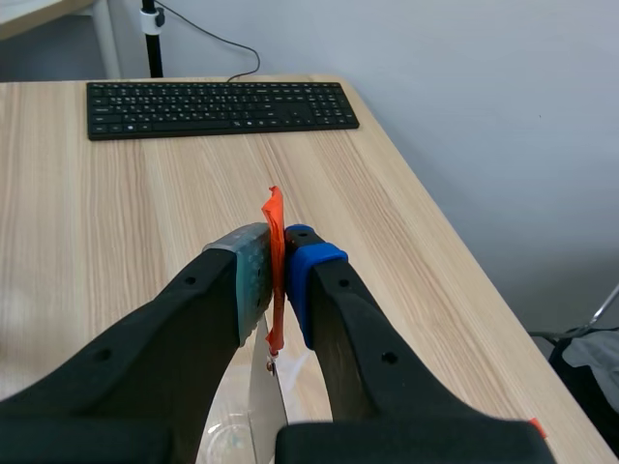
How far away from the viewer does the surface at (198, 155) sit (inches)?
21.1
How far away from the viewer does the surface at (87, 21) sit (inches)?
31.8
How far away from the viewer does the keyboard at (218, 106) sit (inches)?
23.2
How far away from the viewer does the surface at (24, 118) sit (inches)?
20.1
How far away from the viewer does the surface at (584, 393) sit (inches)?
24.4
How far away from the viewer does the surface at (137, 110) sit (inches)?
21.5
